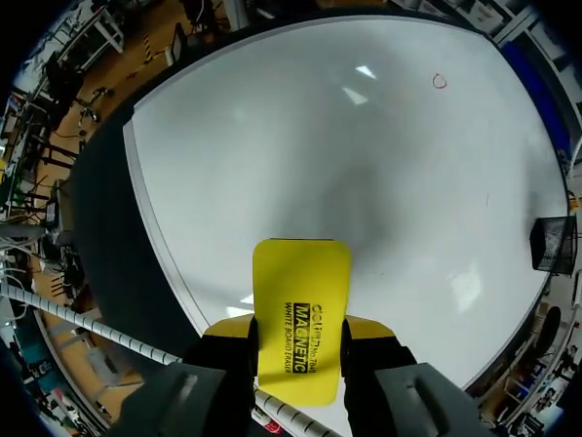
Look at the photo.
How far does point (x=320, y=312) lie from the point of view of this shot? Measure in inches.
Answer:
About 3.4 inches.
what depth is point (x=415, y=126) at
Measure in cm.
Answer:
About 16.8 centimetres.
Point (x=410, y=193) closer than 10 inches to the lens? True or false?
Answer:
True.
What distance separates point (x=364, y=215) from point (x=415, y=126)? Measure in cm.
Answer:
About 11.5 centimetres.
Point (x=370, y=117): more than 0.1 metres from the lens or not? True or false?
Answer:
True.
